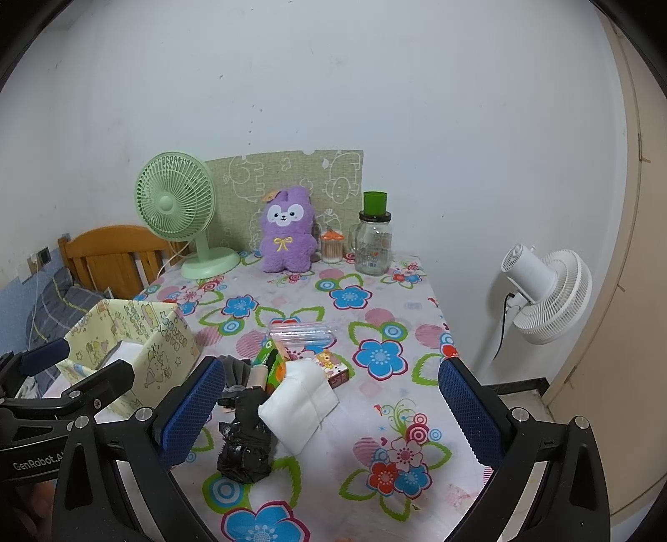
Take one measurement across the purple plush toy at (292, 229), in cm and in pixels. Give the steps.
Real size ~ 12.0 cm
Opposite edges: (262, 229), (311, 229)
Size in pixels = 311 - 262 = 49 px
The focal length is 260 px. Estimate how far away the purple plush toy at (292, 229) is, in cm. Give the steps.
Depth = focal length * real size / size in pixels = 260 * 12.0 / 49 = 63.7 cm
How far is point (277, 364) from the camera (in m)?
0.29
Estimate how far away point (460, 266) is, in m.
0.70
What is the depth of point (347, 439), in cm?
24.8
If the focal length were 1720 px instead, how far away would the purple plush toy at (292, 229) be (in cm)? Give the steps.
Depth = focal length * real size / size in pixels = 1720 * 12.0 / 49 = 421.2 cm
